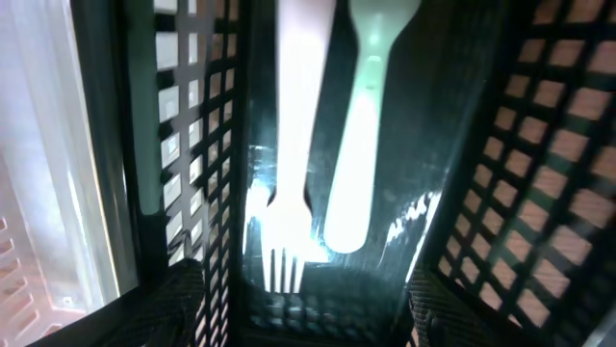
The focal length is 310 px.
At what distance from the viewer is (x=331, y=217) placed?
0.524ft

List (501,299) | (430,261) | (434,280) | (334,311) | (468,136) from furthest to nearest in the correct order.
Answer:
(334,311) > (430,261) > (468,136) > (501,299) > (434,280)

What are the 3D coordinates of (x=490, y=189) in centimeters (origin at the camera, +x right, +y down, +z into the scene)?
(7.0, 0.7, 11.7)

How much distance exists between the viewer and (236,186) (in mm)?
146

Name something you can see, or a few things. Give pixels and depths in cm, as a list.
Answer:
- white fork (288, 145): 14.6 cm
- teal fork (361, 145): 14.2 cm

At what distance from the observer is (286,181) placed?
0.153 m

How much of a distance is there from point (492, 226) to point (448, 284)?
0.049 meters

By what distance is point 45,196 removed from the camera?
6.59 inches

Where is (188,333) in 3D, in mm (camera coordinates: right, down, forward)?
(-34, 46, 89)

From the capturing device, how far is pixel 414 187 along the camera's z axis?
15.0cm

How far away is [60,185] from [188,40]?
0.139 m

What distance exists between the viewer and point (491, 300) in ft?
0.360

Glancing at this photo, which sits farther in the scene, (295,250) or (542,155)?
(295,250)

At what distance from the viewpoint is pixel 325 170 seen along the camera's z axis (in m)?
0.151

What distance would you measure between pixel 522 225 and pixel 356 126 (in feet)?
0.236

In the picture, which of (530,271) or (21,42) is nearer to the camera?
(530,271)

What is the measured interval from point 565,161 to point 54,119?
0.207 m

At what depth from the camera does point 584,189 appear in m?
0.083
